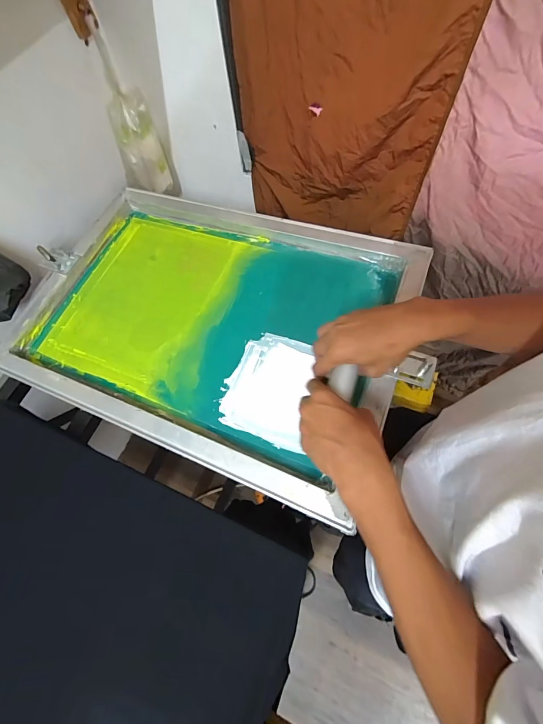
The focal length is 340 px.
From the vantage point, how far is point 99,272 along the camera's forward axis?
675mm

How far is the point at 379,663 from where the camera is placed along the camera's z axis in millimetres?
1046

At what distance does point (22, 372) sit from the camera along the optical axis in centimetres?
56.2

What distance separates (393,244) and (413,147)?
0.748 feet

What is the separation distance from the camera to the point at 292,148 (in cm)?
75.9

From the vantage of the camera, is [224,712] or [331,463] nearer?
[331,463]

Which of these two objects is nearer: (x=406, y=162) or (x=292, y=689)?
(x=406, y=162)

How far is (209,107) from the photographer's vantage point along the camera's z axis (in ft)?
2.444

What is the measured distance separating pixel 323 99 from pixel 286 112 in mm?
84

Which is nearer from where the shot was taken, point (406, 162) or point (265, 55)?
point (265, 55)

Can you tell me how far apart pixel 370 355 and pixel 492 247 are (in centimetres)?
53.6

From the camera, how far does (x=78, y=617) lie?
0.453 meters

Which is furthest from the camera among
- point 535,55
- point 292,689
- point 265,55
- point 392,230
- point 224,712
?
point 292,689

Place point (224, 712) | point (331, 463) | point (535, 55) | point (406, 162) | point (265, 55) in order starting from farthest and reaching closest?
point (406, 162), point (265, 55), point (535, 55), point (224, 712), point (331, 463)

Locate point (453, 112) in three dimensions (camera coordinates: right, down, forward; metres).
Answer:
(0.307, -0.422, 0.573)

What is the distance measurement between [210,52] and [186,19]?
62 millimetres

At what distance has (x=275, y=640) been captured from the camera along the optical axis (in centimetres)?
47.8

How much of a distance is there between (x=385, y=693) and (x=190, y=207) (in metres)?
1.434

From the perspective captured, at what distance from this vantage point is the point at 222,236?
68.1cm

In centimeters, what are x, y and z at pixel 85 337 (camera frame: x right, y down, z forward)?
(-34.3, -4.6, 60.8)

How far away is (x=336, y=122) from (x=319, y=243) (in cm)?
25.7

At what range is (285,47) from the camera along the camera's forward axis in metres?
0.588

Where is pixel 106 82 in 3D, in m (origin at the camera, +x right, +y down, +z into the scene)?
(-0.382, -0.650, 0.750)
